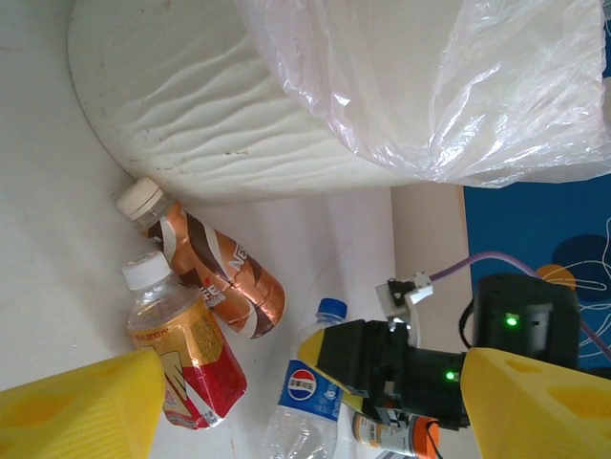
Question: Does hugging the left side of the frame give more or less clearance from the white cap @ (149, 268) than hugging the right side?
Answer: less

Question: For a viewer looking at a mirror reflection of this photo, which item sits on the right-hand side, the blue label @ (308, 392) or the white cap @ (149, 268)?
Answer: the white cap

